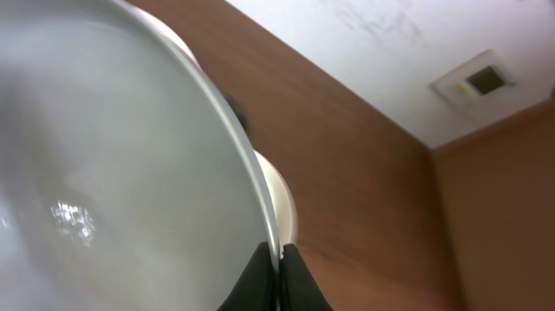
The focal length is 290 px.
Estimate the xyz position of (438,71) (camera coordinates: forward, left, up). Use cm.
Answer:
(61.6, -34.2, 17.9)

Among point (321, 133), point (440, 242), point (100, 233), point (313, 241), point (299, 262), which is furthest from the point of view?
point (440, 242)

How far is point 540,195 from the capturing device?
0.583 m

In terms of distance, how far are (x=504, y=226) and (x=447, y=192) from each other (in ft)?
0.465

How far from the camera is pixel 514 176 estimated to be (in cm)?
63.1

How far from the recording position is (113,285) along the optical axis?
149 mm

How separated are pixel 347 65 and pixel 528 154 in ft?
1.426

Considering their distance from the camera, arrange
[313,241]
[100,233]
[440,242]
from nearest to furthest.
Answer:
1. [100,233]
2. [313,241]
3. [440,242]

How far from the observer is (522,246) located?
0.576m

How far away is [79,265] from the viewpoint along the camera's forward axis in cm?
15.4

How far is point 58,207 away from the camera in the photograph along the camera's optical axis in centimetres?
15.3

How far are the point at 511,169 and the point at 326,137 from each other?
1.427ft

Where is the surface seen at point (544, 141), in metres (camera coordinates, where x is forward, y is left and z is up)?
(0.613, -0.563, 0.029)

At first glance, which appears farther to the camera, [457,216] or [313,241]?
[457,216]

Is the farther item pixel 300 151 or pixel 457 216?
pixel 457 216

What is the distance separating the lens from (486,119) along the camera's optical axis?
27.87 inches

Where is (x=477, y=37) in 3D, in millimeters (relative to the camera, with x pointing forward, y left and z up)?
(546, -377, 224)

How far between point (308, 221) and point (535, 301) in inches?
18.13

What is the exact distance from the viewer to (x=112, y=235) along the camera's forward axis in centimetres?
14.8

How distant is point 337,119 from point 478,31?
30.3 centimetres

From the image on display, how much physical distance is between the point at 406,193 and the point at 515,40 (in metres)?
0.357

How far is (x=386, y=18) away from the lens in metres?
0.536

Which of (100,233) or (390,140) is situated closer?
(100,233)
